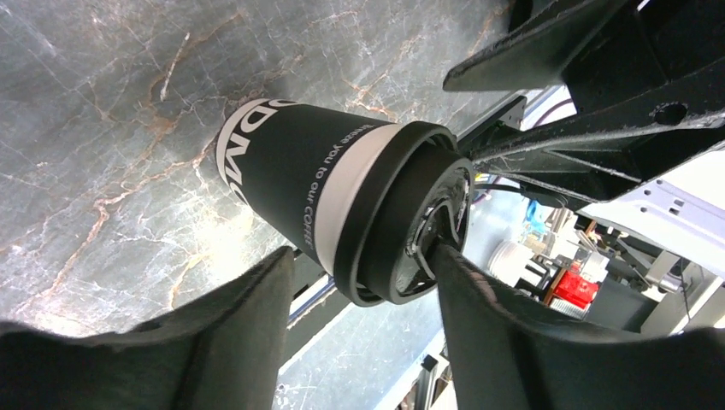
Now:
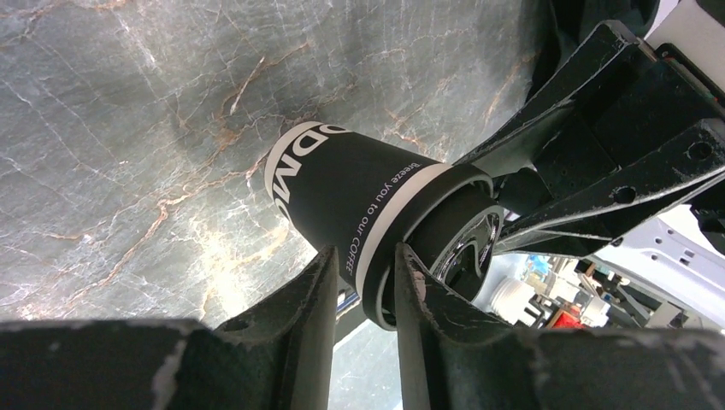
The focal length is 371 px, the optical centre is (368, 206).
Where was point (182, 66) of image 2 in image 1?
[89, 50]
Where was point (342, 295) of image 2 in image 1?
[325, 277]
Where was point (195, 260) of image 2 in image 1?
[151, 258]
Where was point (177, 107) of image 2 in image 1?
[94, 97]
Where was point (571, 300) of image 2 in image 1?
[572, 257]
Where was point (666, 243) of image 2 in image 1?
[655, 193]
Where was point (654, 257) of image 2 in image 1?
[643, 209]
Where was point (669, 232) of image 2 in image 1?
[658, 182]
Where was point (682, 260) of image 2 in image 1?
[672, 210]
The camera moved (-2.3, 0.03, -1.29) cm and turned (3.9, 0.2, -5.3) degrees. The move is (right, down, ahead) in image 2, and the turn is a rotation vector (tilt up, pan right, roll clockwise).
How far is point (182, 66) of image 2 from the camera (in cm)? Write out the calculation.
Match in image 1: (89, 50)
Lens distortion: small
Without the rotation = (89, 50) rotated by (-3.9, -0.2, 5.3) degrees = (109, 54)
Parallax in x = 109 - 182 = -73 px
Pixels from centre = 109 - 368 = -259 px
Depth = (focal length × move right - pixels from centre × move ahead) / parallax = (371 × (-2.3) - (-259) × (-1.29)) / (-73) = (-853.3 - 334.11) / (-73) = -1187.41 / (-73) = 16.3 cm
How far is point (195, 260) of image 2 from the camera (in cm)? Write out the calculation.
Match in image 1: (151, 258)
Lens distortion: small
Without the rotation = (151, 258) rotated by (-3.9, -0.2, 5.3) degrees = (142, 263)
Parallax in x = 142 - 195 = -53 px
Pixels from centre = 142 - 368 = -226 px
Depth = (focal length × move right - pixels from centre × move ahead) / parallax = (371 × (-2.3) - (-226) × (-1.29)) / (-53) = (-853.3 - 291.54) / (-53) = -1144.84 / (-53) = 21.6 cm
